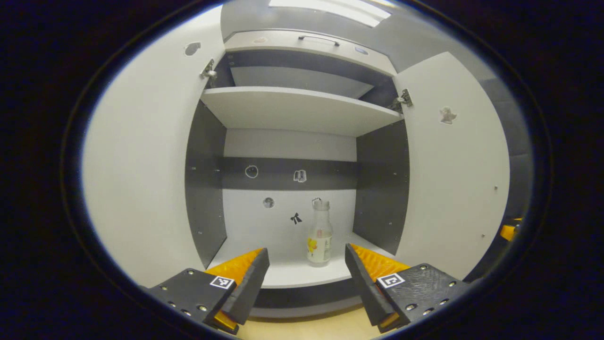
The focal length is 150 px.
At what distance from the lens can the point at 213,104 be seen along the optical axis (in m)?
0.286

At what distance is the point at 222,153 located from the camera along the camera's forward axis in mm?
459

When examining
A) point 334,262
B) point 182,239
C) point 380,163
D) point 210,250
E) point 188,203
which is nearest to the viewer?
point 182,239

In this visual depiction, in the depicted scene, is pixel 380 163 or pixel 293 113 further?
pixel 380 163

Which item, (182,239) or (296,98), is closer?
(182,239)

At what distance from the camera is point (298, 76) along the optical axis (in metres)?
0.403

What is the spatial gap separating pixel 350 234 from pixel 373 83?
655 mm

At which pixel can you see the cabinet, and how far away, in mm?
(302, 109), 358 mm

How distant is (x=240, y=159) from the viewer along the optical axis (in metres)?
0.489

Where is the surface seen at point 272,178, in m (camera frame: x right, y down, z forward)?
(-0.099, 0.026, 0.509)

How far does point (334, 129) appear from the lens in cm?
50.7

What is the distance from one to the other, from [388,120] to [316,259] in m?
0.483

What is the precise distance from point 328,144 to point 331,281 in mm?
508

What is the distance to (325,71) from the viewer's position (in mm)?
361

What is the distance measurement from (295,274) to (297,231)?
9.09 inches

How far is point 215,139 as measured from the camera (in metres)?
0.383

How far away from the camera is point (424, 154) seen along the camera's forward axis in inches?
10.66

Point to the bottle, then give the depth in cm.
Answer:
(319, 231), 33.0 cm

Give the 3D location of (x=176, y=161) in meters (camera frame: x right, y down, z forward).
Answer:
(-0.193, -0.018, 0.172)
